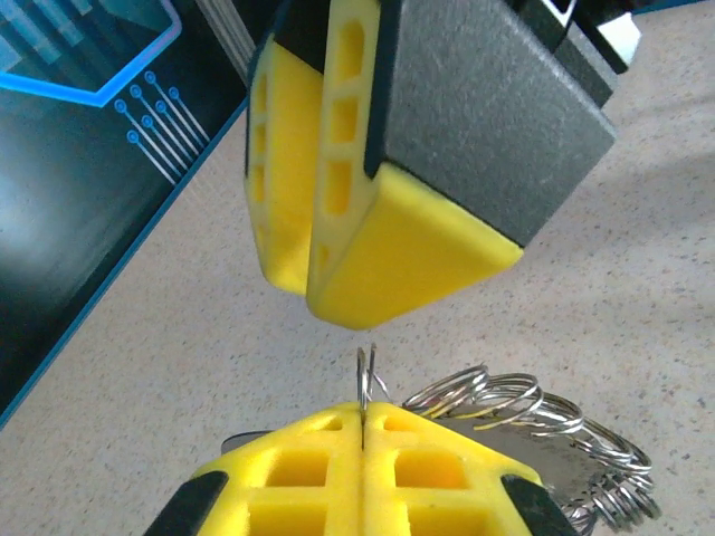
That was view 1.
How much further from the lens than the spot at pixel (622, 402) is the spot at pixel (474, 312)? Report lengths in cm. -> About 7.8 cm
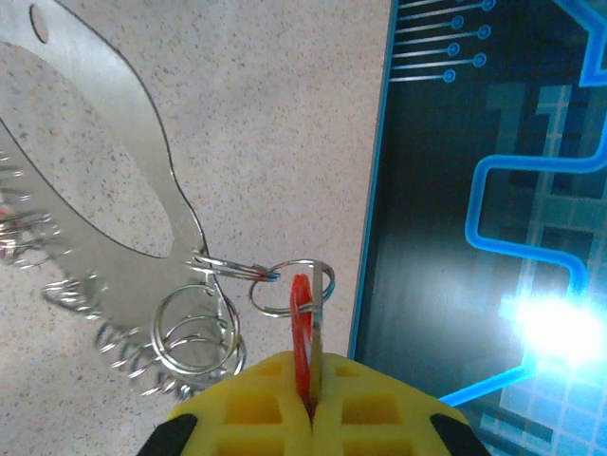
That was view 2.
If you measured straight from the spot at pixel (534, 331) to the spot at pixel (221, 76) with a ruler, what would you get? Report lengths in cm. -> About 49.6 cm
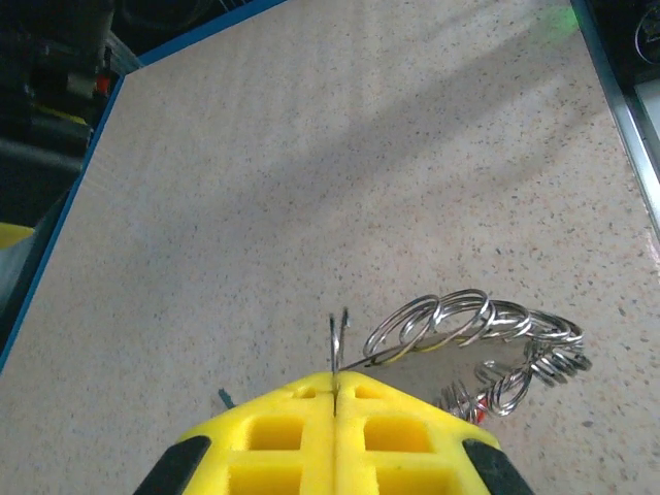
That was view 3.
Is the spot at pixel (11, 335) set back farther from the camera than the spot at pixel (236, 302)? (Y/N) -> Y
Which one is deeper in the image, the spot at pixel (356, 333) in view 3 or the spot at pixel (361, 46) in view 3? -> The spot at pixel (361, 46) in view 3
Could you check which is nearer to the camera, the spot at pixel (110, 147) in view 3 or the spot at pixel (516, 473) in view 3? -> The spot at pixel (516, 473) in view 3
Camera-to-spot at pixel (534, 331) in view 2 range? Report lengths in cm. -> About 49.1 cm
